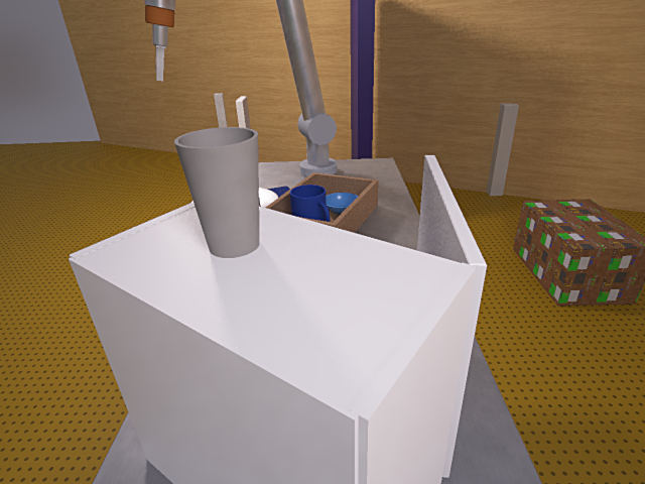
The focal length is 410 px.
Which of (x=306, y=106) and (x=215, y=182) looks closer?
(x=215, y=182)

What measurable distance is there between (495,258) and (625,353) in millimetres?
854

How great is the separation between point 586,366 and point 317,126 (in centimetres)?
148.9

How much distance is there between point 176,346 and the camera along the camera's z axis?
0.310m

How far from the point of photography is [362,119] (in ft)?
8.014

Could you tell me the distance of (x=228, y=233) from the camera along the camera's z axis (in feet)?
1.144

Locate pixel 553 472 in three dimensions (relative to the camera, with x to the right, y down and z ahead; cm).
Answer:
(75.3, 75.0, 133.9)

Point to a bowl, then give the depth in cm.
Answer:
[340, 201], 116.7 cm

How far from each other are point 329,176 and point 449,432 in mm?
849

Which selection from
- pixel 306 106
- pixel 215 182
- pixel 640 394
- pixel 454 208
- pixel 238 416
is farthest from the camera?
pixel 640 394

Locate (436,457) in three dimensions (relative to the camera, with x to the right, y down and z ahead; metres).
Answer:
(0.114, 0.214, 0.408)

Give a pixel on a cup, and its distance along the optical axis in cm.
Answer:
(224, 187), 32.5 cm

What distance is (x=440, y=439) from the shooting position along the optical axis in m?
0.401

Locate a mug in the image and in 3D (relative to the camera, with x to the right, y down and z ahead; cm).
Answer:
[309,205], at (-3.0, -8.7, 96.9)

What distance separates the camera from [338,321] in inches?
11.12

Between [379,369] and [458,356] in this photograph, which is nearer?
[379,369]

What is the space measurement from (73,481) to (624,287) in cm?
247.1

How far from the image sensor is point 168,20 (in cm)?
106.8

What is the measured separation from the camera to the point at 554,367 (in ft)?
5.667

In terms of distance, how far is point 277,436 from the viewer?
0.273m
